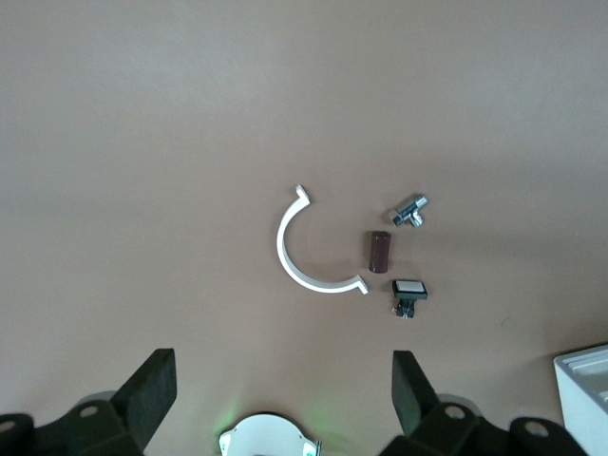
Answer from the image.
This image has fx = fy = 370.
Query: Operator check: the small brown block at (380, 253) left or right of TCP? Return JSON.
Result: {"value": "right"}
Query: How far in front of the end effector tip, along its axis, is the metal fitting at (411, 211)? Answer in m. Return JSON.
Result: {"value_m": 0.384}
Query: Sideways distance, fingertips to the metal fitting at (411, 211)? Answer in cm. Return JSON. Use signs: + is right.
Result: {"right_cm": 16.4}
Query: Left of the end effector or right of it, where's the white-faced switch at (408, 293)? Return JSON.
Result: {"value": "right"}
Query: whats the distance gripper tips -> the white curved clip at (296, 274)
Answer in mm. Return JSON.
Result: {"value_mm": 422}
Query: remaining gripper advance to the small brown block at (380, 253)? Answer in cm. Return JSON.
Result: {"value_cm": 39.6}
